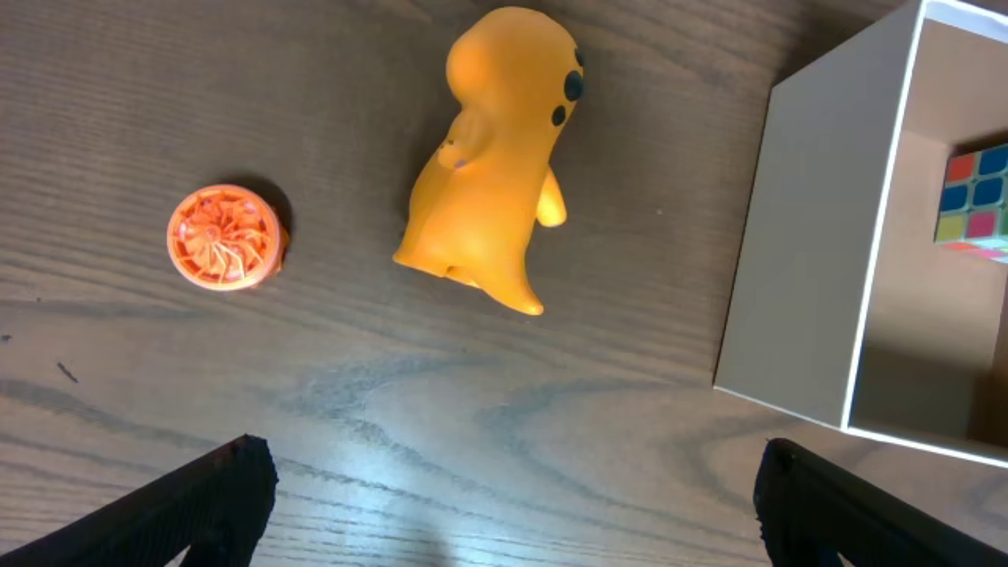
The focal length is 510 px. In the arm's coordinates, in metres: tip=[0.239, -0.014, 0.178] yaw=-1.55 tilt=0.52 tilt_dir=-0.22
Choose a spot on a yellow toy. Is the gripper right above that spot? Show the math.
Yellow toy: pixel (484, 189)
Where the gripper would land: (460, 361)
Offset right in the picture ≈ 0.006 m
Offset up in the picture ≈ 0.080 m
Picture right, in the arm's axes = (cos(yaw), sin(yaw)) = (cos(-1.55), sin(-1.55)) = (0.021, -1.000)
Picture up, in the arm's axes = (-sin(yaw), cos(yaw)) = (1.000, 0.021)
Move = offset right · picture right + offset up · picture up = 0.006 · (0.021, -1.000) + 0.080 · (1.000, 0.021) = (0.080, -0.004) m
New position = tip + move = (0.239, -0.014) + (0.080, -0.004) = (0.319, -0.018) m
Distance to move = √(0.080² + (-0.004)²) = 0.080 m
Lined up (within 0.02 m)? 0.080 ≥ 0.02, so no
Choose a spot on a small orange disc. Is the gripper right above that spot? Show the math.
Small orange disc: pixel (226, 230)
Where the gripper would land: (460, 361)
Offset right in the picture ≈ -0.116 m
Offset up in the picture ≈ 0.065 m
Picture right, in the arm's axes = (cos(yaw), sin(yaw)) = (cos(-1.55), sin(-1.55)) = (0.021, -1.000)
Picture up, in the arm's axes = (-sin(yaw), cos(yaw)) = (1.000, 0.021)
Move = offset right · picture right + offset up · picture up = -0.116 · (0.021, -1.000) + 0.065 · (1.000, 0.021) = (0.063, 0.117) m
New position = tip + move = (0.239, -0.014) + (0.063, 0.117) = (0.302, 0.103) m
Distance to move = √(0.063² + 0.117²) = 0.133 m
Lined up (within 0.02 m)? 0.133 ≥ 0.02, so no
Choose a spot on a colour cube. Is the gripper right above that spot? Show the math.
Colour cube: pixel (970, 230)
Where the gripper would land: (460, 361)
Offset right in the picture ≈ 0.295 m
Offset up in the picture ≈ 0.077 m
Picture right, in the arm's axes = (cos(yaw), sin(yaw)) = (cos(-1.55), sin(-1.55)) = (0.021, -1.000)
Picture up, in the arm's axes = (-sin(yaw), cos(yaw)) = (1.000, 0.021)
Move = offset right · picture right + offset up · picture up = 0.295 · (0.021, -1.000) + 0.077 · (1.000, 0.021) = (0.083, -0.293) m
New position = tip + move = (0.239, -0.014) + (0.083, -0.293) = (0.322, -0.307) m
Distance to move = √(0.083² + (-0.293)²) = 0.305 m
Lined up (within 0.02 m)? 0.305 ≥ 0.02, so no
